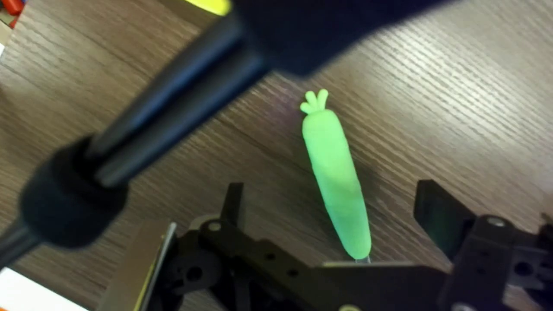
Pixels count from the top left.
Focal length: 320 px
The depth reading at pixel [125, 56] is 0.169 m.
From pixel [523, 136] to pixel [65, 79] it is 0.256 m.
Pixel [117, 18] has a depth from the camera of 0.165 m.
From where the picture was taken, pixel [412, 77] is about 0.173 m away.
